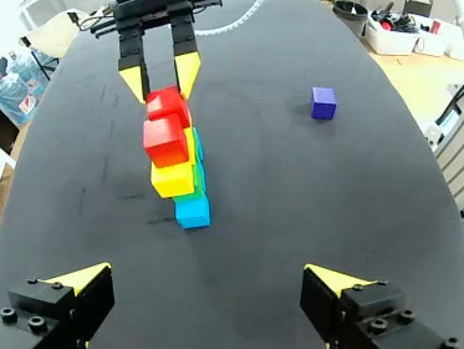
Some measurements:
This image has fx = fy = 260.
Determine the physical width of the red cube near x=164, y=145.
33 mm.
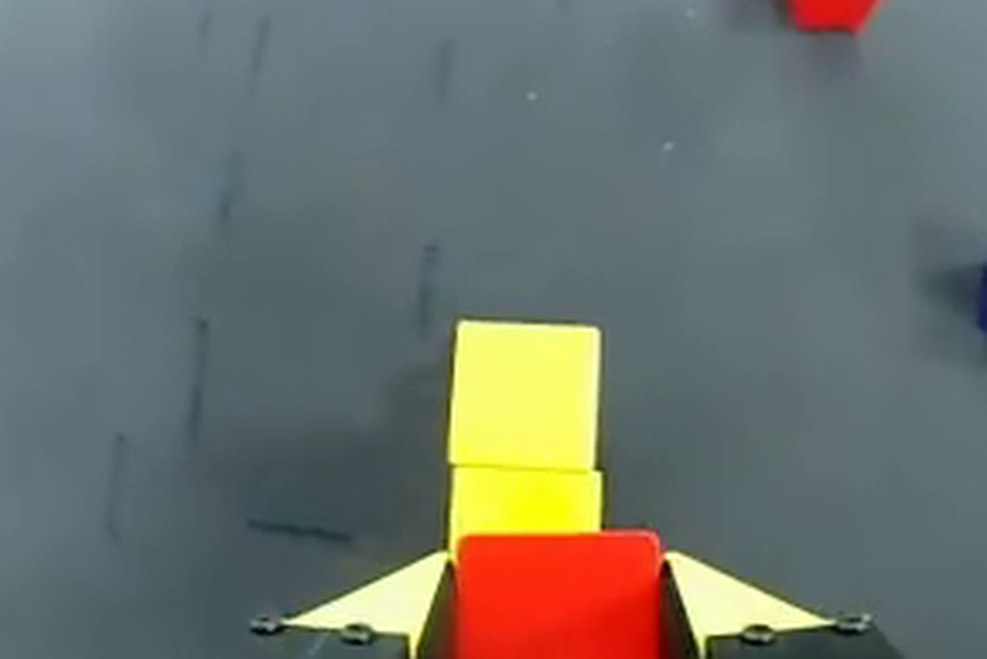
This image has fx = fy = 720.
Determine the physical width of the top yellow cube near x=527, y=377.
31 mm.
